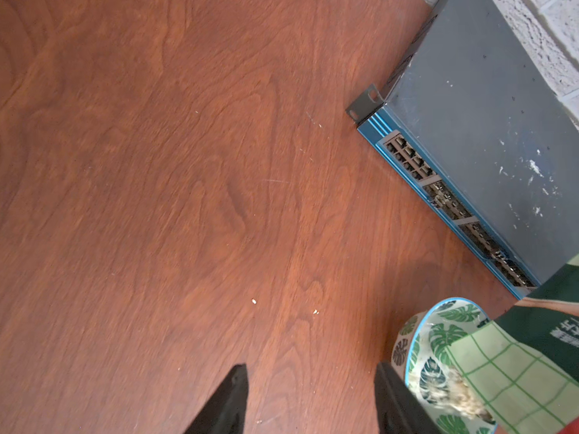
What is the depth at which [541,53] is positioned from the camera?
38.2 cm

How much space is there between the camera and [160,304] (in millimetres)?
190

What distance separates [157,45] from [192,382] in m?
0.24

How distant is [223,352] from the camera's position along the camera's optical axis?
0.20m

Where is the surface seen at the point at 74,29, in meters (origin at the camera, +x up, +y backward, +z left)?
(0.124, -0.203, 0.150)

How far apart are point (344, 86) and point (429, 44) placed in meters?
0.10

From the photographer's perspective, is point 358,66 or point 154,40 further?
point 358,66

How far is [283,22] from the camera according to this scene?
0.27 metres

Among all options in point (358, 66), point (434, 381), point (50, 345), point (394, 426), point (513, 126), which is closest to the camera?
point (394, 426)

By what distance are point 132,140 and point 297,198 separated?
0.13m

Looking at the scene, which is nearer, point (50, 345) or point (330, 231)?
point (50, 345)

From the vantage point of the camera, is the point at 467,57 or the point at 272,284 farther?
the point at 467,57

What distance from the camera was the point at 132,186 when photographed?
0.647 feet

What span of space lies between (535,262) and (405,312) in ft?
0.60

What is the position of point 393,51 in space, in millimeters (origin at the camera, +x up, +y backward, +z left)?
(190, -315, -129)

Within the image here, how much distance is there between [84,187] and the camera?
0.19 m

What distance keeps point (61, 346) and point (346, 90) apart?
30.4 cm

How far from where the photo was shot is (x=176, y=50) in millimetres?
224

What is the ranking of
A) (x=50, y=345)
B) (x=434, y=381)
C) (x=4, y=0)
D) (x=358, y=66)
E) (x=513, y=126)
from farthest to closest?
1. (x=513, y=126)
2. (x=358, y=66)
3. (x=434, y=381)
4. (x=4, y=0)
5. (x=50, y=345)

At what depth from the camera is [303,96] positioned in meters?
0.26

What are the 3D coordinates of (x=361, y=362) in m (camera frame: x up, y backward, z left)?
(-0.127, -0.234, -0.067)

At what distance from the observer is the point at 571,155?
0.36 metres

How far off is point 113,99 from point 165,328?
15.8cm
